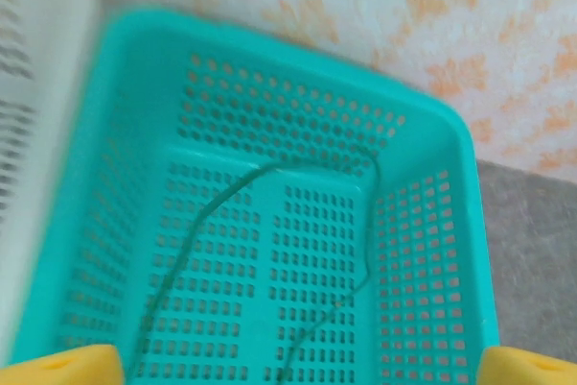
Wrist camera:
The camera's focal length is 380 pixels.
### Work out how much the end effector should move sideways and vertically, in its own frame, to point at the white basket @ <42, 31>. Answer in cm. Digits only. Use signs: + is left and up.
[+14.1, +7.8]

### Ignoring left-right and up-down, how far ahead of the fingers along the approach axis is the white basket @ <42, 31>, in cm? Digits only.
15.8

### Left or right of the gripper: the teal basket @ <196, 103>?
left

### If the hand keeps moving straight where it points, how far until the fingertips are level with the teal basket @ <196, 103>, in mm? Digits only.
215

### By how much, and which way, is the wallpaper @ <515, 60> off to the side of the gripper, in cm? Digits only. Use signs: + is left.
-17.2

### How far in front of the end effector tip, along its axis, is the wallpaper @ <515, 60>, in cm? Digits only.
26.1

